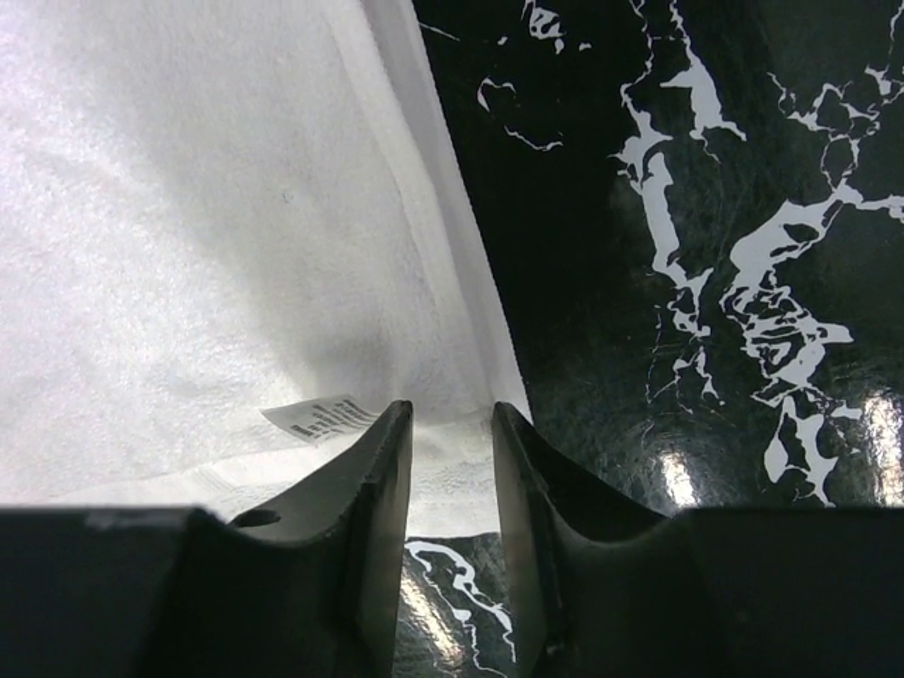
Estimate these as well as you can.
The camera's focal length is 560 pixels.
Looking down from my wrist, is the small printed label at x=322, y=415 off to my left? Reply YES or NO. YES.
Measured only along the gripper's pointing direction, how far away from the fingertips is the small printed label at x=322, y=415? Estimated 0.009m.
